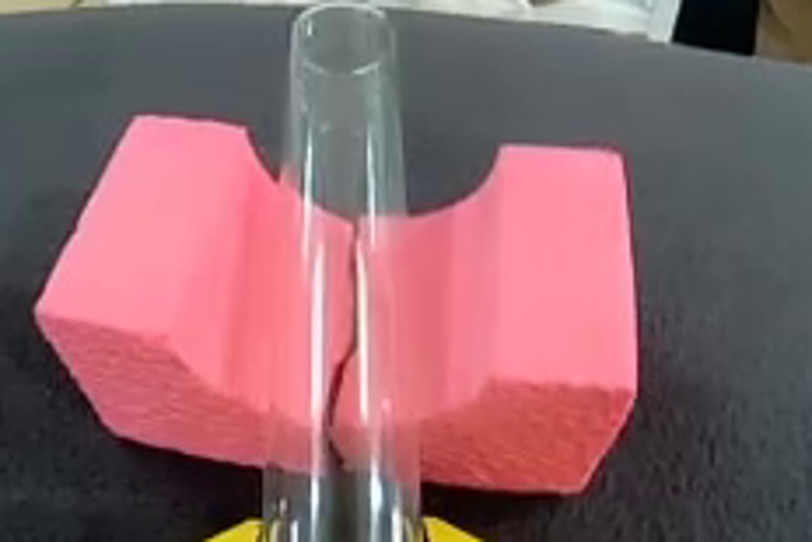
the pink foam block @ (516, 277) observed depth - 9.6 centimeters.
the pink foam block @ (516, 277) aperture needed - 3.3 centimeters.
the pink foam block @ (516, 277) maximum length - 5.3 centimeters.
